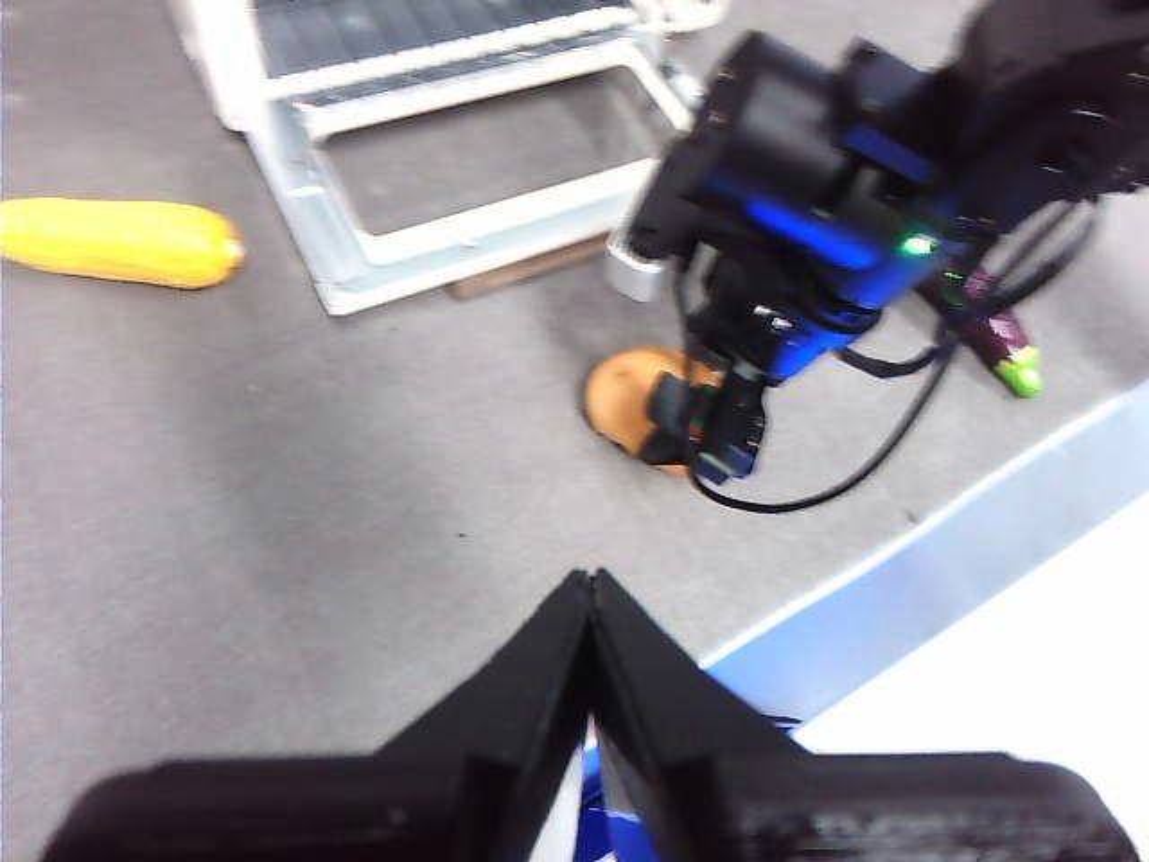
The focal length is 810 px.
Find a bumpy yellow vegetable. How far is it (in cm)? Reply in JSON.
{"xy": [126, 241], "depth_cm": 43.8}
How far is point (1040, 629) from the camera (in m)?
0.480
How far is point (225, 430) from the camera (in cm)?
44.2
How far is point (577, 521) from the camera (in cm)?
45.4
